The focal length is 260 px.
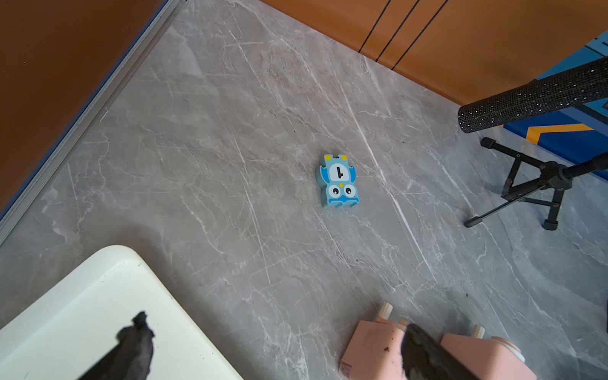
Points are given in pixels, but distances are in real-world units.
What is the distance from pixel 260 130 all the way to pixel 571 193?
0.589 meters

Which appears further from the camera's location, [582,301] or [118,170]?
[582,301]

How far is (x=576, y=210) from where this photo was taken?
1.697ft

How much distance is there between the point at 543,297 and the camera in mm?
427

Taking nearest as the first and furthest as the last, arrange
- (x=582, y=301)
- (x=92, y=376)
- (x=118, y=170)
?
(x=92, y=376) < (x=118, y=170) < (x=582, y=301)

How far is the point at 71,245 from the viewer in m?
0.253

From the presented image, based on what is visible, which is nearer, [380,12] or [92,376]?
[92,376]

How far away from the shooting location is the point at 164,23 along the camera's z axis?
1.395ft

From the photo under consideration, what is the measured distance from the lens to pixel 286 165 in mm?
364

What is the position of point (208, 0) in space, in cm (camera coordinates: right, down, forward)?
(-16.1, -29.5, 41.8)

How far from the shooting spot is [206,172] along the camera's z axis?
32.5cm

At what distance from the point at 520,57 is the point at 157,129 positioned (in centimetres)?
57.5

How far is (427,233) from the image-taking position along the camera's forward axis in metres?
0.400

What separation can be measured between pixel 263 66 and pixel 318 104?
10.5cm

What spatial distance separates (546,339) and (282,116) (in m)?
0.490

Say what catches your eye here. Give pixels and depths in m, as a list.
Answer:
- pink sharpener (369, 357): 0.260 m

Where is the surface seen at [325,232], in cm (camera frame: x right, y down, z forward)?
(2.7, 5.4, 35.0)

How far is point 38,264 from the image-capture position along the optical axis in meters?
0.239
